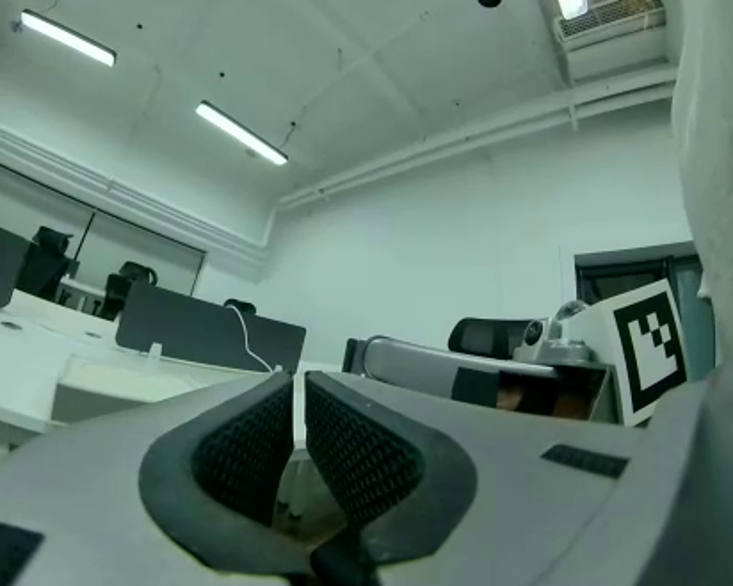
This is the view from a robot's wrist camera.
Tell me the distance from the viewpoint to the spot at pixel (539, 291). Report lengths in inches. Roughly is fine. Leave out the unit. 80
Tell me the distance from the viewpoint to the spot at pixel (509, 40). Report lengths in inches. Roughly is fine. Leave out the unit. 66
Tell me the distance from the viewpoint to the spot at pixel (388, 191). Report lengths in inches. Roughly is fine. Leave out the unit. 124
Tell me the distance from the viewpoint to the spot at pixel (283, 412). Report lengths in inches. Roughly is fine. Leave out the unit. 4
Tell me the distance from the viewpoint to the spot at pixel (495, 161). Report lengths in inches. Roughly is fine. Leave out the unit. 96
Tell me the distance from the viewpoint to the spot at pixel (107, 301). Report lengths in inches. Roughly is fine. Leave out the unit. 81
